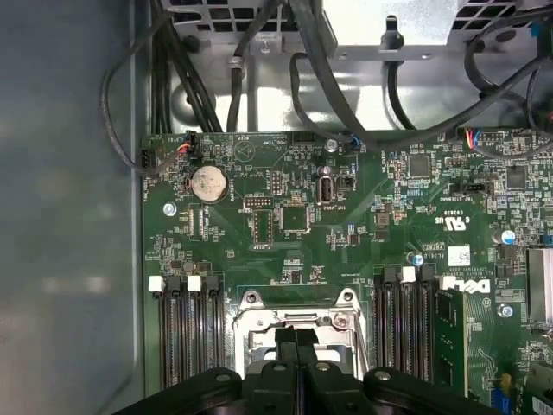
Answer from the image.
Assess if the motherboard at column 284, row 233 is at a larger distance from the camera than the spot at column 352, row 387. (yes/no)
Yes
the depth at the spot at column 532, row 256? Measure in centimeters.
19.9 cm
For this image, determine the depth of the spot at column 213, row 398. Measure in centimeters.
9.9 cm
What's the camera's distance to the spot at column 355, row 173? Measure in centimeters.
20.3 cm
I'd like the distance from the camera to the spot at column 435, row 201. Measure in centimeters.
20.3 cm
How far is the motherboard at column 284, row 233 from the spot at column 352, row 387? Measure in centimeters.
11.0 cm
